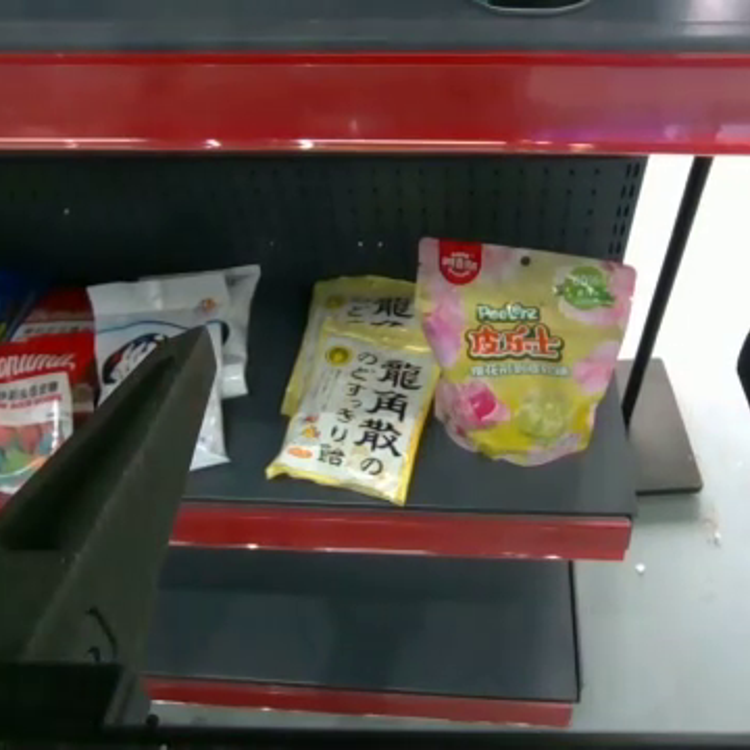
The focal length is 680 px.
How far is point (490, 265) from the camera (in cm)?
54.4
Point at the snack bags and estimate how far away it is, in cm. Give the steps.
Pixel: (361, 407)
Edge pixels: (305, 393), (424, 424)
Apparent size = √((424 - 305)² + (424 - 393)²) = 123 px
Actual size ≈ 12.1 cm
Depth = focal length · actual size / apparent size = 680 · 12.1 / 123 = 66.9 cm
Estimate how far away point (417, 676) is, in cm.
91.7
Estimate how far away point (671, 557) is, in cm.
109.2
